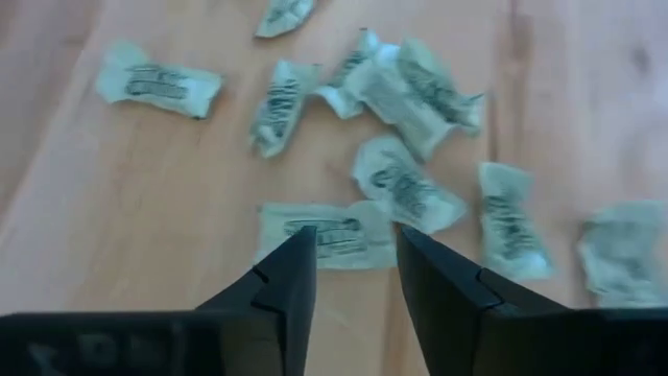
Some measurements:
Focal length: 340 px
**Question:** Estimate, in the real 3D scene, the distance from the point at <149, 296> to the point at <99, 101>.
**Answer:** about 10.3 cm

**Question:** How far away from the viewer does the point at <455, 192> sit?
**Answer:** about 16.1 cm

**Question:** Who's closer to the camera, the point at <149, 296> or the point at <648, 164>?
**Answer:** the point at <149, 296>

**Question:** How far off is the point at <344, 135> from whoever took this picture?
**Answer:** about 16.9 cm

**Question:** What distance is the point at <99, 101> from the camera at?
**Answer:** about 17.2 cm

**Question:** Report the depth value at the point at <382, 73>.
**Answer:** about 16.8 cm

